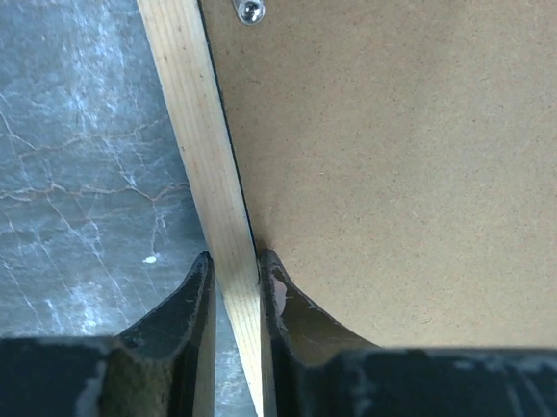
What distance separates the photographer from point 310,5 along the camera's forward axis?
12.2 centimetres

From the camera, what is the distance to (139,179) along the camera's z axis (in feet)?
0.455

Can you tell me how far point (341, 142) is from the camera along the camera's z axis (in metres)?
0.145

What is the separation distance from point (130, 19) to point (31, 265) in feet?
0.313

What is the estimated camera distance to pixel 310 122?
0.458ft

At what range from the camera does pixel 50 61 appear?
11.7 centimetres

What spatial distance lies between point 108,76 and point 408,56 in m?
0.093

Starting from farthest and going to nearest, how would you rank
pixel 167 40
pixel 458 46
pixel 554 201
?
pixel 554 201 → pixel 458 46 → pixel 167 40

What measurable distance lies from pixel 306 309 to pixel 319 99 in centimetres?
7.3

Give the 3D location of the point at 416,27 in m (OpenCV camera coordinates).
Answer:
(0.041, -0.055, 0.130)

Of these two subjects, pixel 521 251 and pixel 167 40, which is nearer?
pixel 167 40

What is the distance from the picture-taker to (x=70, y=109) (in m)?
0.124

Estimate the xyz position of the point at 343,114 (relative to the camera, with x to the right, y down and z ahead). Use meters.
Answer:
(0.021, -0.031, 0.140)

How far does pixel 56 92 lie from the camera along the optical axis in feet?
0.398

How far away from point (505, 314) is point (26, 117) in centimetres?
21.0

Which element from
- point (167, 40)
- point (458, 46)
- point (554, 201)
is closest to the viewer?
point (167, 40)

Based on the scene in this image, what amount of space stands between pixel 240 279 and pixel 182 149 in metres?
0.056

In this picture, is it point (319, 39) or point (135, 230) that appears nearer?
point (319, 39)

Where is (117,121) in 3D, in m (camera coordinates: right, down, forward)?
(-0.051, -0.028, 0.129)

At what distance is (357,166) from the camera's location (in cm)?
15.0

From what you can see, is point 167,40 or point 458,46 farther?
point 458,46

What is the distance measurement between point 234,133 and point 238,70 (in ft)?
0.066

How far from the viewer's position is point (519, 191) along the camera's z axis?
16.4 cm
